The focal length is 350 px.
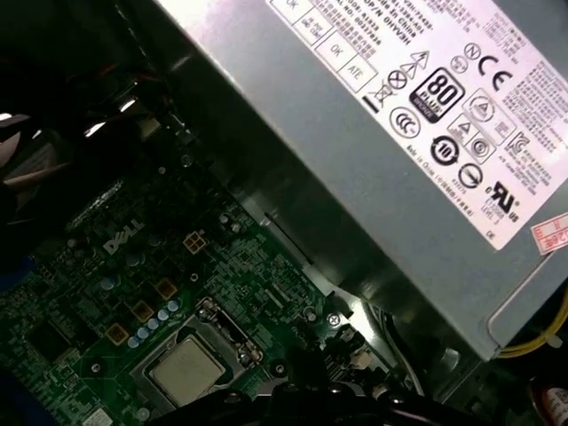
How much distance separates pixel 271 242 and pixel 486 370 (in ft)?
0.543

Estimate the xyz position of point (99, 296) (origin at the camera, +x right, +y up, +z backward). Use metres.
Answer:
(-0.108, -0.047, -0.204)

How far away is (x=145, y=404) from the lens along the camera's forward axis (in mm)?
201

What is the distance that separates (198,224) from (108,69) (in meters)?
0.103

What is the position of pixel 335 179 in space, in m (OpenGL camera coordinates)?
(0.011, 0.008, -0.077)

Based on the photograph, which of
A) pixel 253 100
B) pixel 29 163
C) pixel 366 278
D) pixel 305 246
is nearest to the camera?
pixel 253 100

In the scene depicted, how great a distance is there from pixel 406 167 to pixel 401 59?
0.025 meters

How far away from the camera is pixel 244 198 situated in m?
0.223

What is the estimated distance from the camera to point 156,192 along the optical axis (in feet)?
0.696

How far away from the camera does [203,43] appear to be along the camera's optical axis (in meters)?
0.077

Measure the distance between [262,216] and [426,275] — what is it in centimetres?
15.4

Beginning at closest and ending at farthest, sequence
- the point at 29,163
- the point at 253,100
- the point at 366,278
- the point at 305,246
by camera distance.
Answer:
1. the point at 253,100
2. the point at 366,278
3. the point at 29,163
4. the point at 305,246

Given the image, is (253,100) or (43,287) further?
(43,287)

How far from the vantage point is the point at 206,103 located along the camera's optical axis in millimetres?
115

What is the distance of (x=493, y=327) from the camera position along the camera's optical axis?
0.256 feet

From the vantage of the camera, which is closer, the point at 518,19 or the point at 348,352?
the point at 518,19

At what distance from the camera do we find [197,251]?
204mm

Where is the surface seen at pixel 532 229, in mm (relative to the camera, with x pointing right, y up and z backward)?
(58, -3, -81)

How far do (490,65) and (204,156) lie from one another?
172 millimetres

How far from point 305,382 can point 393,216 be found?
2.67 inches

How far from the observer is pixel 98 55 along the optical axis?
0.139 meters

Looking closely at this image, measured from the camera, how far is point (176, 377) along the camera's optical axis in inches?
7.88

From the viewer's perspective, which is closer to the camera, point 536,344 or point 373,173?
point 373,173
